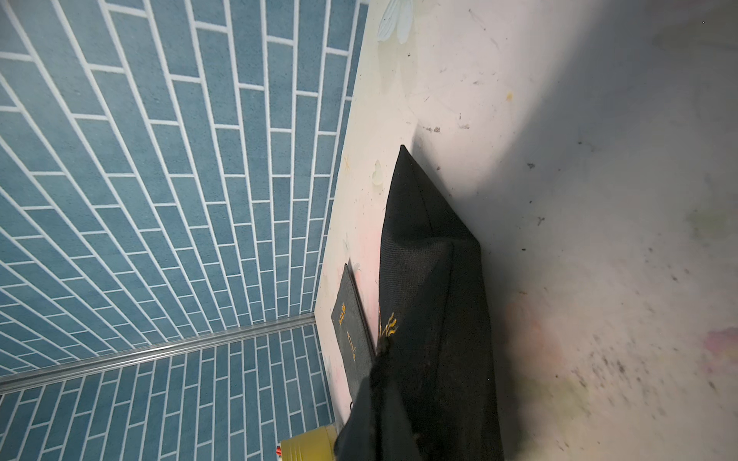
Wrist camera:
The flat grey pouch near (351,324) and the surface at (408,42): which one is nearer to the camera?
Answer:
the surface at (408,42)
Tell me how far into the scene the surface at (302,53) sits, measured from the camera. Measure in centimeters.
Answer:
38.0cm
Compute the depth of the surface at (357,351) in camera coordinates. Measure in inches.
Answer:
19.3in
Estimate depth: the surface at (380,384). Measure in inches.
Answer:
3.5in
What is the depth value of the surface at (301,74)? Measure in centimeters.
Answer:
39.9cm
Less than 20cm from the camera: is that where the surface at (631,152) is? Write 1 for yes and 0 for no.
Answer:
1
